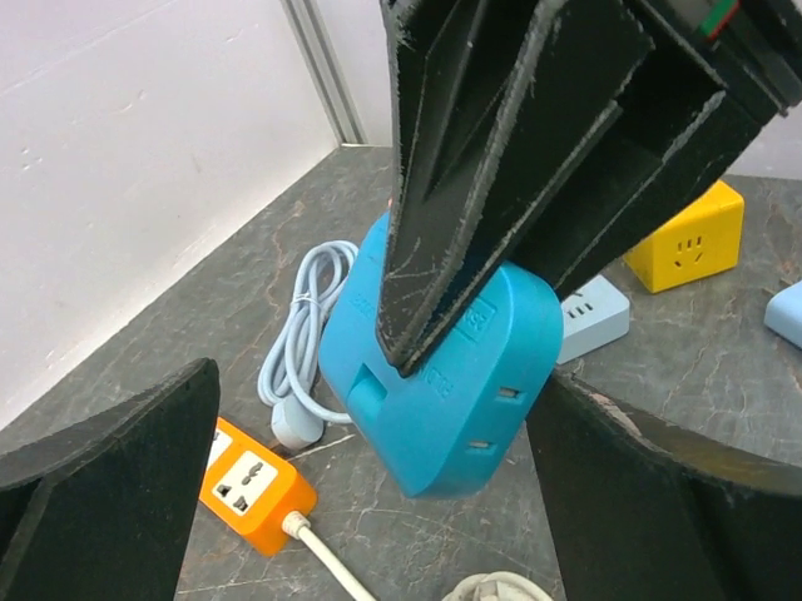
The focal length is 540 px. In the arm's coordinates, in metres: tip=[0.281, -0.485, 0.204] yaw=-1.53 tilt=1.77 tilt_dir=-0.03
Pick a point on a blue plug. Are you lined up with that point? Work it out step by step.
Blue plug: pixel (436, 418)
Spot straight below the gripper: (370, 369)
Error right in the picture ≈ 0.019 m
Error up in the picture ≈ -0.033 m
Picture right, in the arm's axes = (cos(yaw), sin(yaw)) = (cos(-1.53), sin(-1.53)) = (0.041, -0.999)
Picture up, in the arm's axes = (-sin(yaw), cos(yaw)) = (0.999, 0.041)
Move = error right · picture right + error up · picture up = 0.019 · (0.041, -0.999) + (-0.033) · (0.999, 0.041) = (-0.032, -0.020) m
Goal = tip + move = (0.281, -0.485) + (-0.032, -0.020) = (0.249, -0.505) m
Distance to move = √((-0.032)² + (-0.020)²) = 0.038 m
Lined up (within 0.02 m)? 0.038 ≥ 0.02, so no
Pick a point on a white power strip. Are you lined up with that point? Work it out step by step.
White power strip: pixel (595, 307)
Spot straight below the gripper: (370, 369)
Error right in the picture ≈ 0.099 m
Error up in the picture ≈ 0.165 m
Picture right, in the arm's axes = (cos(yaw), sin(yaw)) = (cos(-1.53), sin(-1.53)) = (0.041, -0.999)
Picture up, in the arm's axes = (-sin(yaw), cos(yaw)) = (0.999, 0.041)
Move = error right · picture right + error up · picture up = 0.099 · (0.041, -0.999) + 0.165 · (0.999, 0.041) = (0.169, -0.092) m
Goal = tip + move = (0.281, -0.485) + (0.169, -0.092) = (0.450, -0.577) m
Distance to move = √(0.169² + (-0.092)²) = 0.192 m
Lined up (within 0.02 m)? 0.192 ≥ 0.02, so no
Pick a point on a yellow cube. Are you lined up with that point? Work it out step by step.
Yellow cube: pixel (691, 249)
Spot straight below the gripper: (370, 369)
Error right in the picture ≈ 0.169 m
Error up in the picture ≈ 0.190 m
Picture right, in the arm's axes = (cos(yaw), sin(yaw)) = (cos(-1.53), sin(-1.53)) = (0.041, -0.999)
Picture up, in the arm's axes = (-sin(yaw), cos(yaw)) = (0.999, 0.041)
Move = error right · picture right + error up · picture up = 0.169 · (0.041, -0.999) + 0.190 · (0.999, 0.041) = (0.197, -0.161) m
Goal = tip + move = (0.281, -0.485) + (0.197, -0.161) = (0.478, -0.646) m
Distance to move = √(0.197² + (-0.161)²) = 0.254 m
Lined up (within 0.02 m)? 0.254 ≥ 0.02, so no
